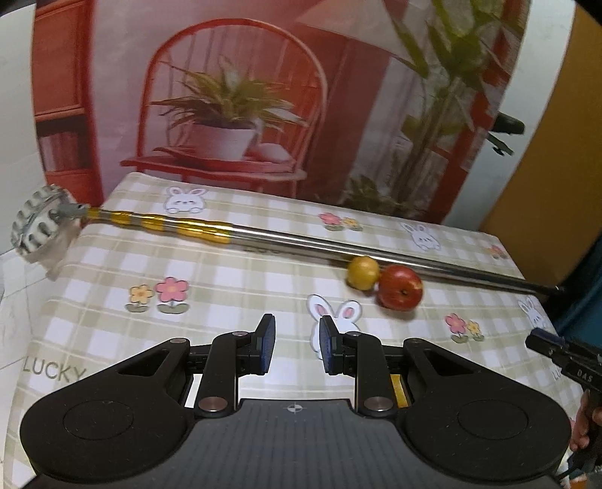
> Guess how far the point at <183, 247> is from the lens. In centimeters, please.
Depth: 37.5 cm.
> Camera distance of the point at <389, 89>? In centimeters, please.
Somewhere near 56.0 cm.
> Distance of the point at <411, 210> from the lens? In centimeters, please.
That's 82.3 cm.
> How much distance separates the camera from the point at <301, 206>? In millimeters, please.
Estimated at 517 mm.
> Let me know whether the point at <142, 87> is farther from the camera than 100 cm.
no
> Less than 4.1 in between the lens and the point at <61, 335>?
no
